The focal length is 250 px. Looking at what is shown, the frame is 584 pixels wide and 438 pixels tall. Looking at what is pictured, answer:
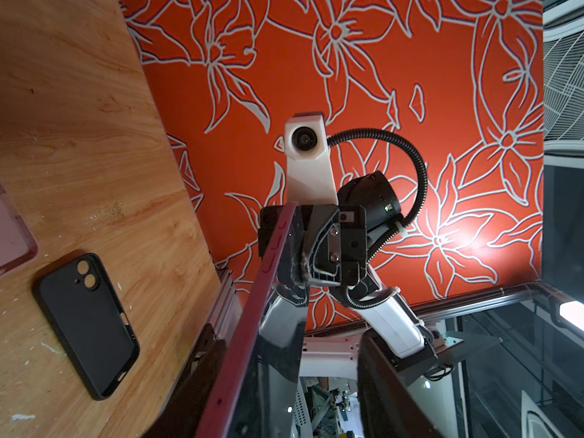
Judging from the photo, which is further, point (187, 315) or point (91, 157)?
point (187, 315)

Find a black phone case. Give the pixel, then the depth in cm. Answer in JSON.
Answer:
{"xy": [88, 322], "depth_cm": 28.4}

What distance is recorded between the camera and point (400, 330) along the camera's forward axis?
0.391 m

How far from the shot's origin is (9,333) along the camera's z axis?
0.714 ft

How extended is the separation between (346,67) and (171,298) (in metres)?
0.624

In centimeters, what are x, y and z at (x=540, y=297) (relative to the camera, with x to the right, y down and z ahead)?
(72.4, 21.4, 73.4)

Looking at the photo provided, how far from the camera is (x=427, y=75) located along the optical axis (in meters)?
0.608

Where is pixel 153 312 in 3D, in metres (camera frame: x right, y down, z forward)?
(-0.225, 0.140, 0.399)

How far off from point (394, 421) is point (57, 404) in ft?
1.094

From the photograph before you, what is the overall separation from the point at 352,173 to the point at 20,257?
2.083 feet

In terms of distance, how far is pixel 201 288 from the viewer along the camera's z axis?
56.6 centimetres

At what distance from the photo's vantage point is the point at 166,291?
44.4cm

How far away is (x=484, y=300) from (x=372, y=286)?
63.8 cm

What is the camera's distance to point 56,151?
0.295 meters

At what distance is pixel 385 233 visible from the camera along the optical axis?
30.5cm

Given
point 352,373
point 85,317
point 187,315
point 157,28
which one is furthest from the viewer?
point 157,28

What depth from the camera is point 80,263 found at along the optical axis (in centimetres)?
29.5

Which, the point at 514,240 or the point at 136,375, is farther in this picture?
the point at 514,240
